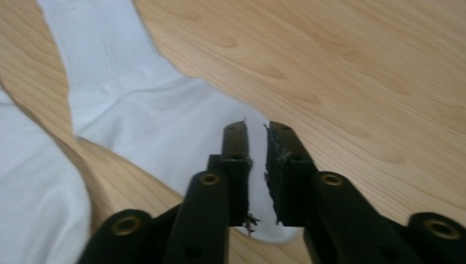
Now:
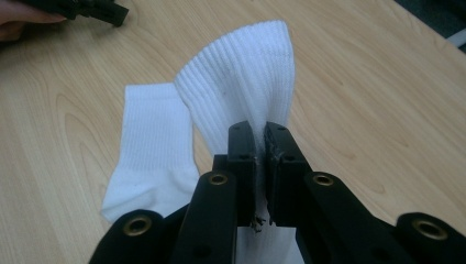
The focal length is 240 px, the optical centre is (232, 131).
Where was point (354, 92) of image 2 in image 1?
out of view
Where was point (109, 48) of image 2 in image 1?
out of view
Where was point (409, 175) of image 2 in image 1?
[264, 22]
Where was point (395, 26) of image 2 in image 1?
out of view
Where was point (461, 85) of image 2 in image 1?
out of view
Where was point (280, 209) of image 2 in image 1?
on the gripper
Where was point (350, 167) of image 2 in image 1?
[194, 30]
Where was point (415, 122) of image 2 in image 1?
out of view
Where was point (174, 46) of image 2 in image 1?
out of view
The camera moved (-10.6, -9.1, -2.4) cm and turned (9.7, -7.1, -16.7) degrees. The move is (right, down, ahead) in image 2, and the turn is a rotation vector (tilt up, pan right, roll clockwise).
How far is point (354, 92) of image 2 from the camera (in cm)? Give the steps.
Match in image 1: out of view, so can't triangulate
Depth by eye ≈ 28.7 cm
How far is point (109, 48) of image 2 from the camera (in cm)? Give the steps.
Match in image 1: out of view, so can't triangulate
Depth by eye ≈ 28.6 cm
